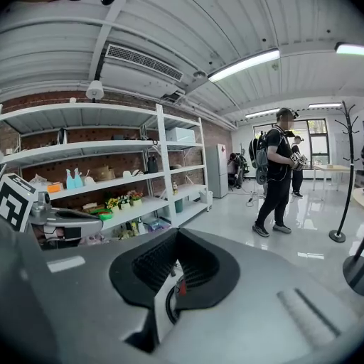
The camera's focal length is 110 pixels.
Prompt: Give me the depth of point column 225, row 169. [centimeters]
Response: 298.7

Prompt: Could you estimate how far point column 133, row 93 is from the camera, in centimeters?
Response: 147.4

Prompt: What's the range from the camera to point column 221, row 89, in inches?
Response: 82.0

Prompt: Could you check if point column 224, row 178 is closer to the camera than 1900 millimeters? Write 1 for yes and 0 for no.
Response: 0

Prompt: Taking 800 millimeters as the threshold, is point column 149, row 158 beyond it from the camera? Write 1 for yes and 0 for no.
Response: 1

